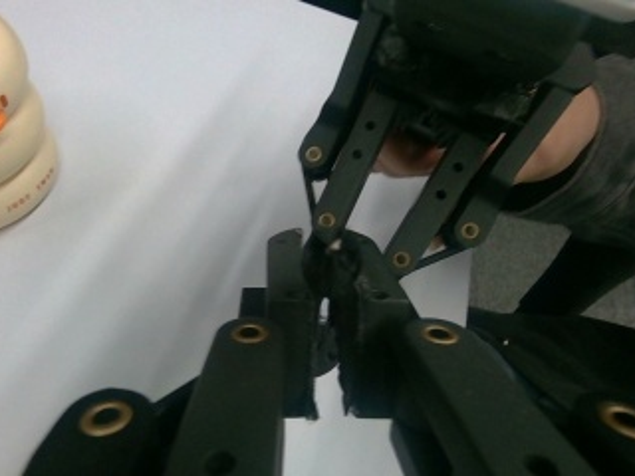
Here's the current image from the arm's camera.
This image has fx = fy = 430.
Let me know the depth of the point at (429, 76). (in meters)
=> 0.143 meters
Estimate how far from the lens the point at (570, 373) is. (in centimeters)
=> 38.9 centimeters
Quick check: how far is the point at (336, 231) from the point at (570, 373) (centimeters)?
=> 34.1 centimeters
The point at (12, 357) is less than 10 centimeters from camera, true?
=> No
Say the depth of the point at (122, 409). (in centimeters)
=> 5.6 centimeters
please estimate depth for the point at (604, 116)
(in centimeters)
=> 21.4 centimeters
